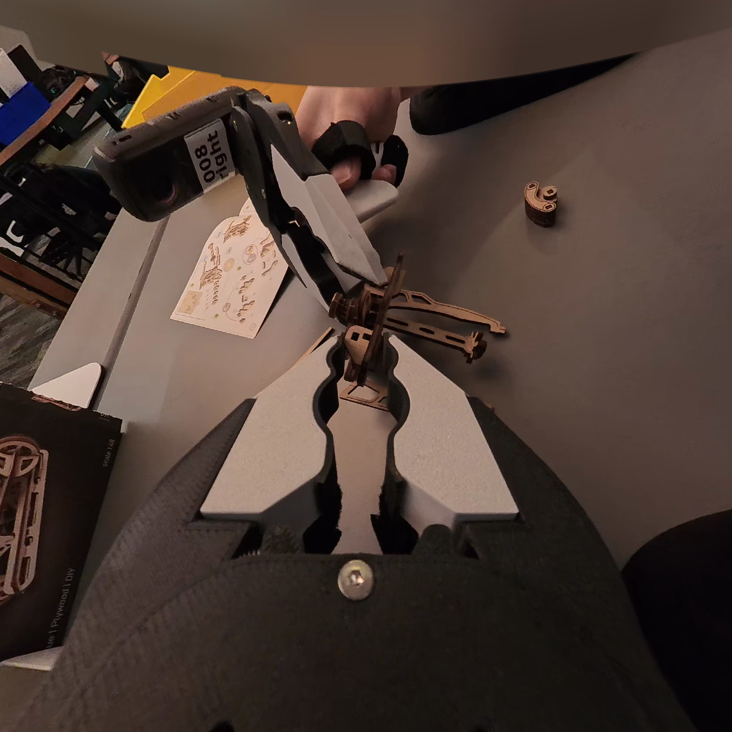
Operator: Which is closest to the camera between point (433,238) and the model near (438,306)?
Robot: model near (438,306)
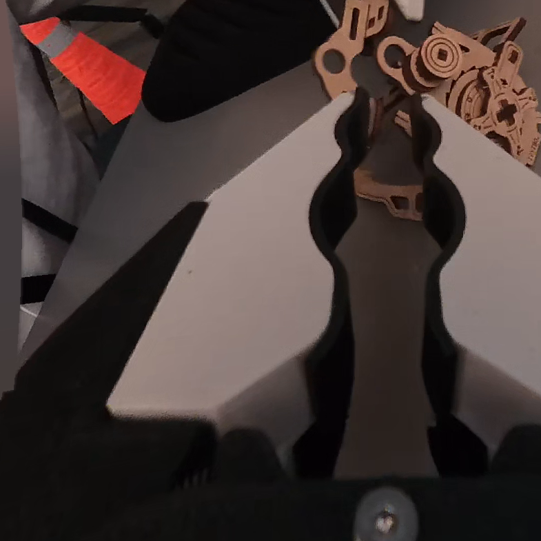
Operator: Which is closest to the camera between the gear assembly near (478,93) and point (63,165)?
Robot: gear assembly near (478,93)
